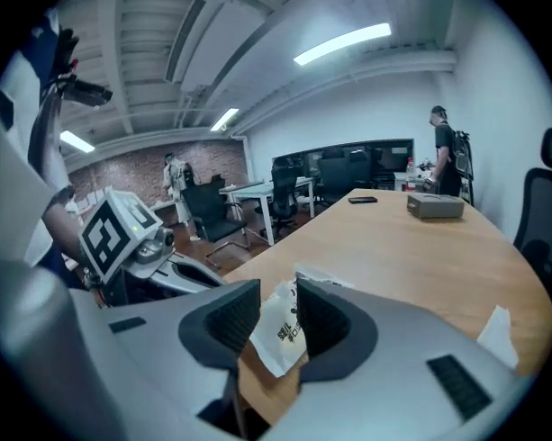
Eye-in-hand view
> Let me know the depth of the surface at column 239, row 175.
The surface at column 239, row 175 sits about 4696 mm away.
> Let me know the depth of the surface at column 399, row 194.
The surface at column 399, row 194 sits about 669 mm away.
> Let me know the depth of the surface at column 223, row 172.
The surface at column 223, row 172 sits about 4283 mm away.
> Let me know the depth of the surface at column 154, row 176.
The surface at column 154, row 176 sits about 2916 mm away.
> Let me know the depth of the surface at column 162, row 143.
The surface at column 162, row 143 sits about 2779 mm away.
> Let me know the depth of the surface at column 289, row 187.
The surface at column 289, row 187 sits about 1809 mm away.
